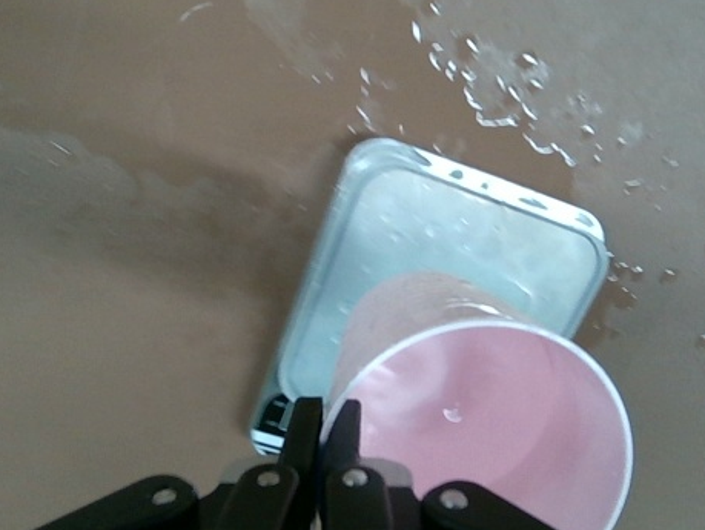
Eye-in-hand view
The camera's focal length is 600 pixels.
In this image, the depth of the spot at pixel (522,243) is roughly 0.30 meters.
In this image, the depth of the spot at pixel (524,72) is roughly 0.31 meters.
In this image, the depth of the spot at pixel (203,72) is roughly 0.30 meters.
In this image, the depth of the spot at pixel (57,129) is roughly 0.31 meters.
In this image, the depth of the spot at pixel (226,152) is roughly 0.32 meters.
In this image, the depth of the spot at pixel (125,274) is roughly 0.34 meters.
